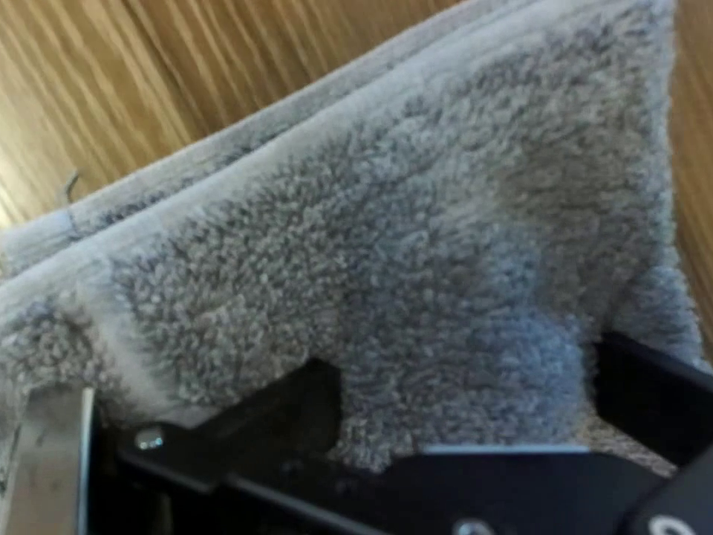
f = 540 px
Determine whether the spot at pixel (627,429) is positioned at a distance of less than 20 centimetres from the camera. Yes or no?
Yes.
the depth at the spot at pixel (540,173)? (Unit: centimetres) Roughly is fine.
13
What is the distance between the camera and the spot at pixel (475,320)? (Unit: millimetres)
134
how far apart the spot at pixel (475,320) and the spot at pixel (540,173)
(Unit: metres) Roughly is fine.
0.04
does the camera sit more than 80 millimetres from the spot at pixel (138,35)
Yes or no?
Yes.
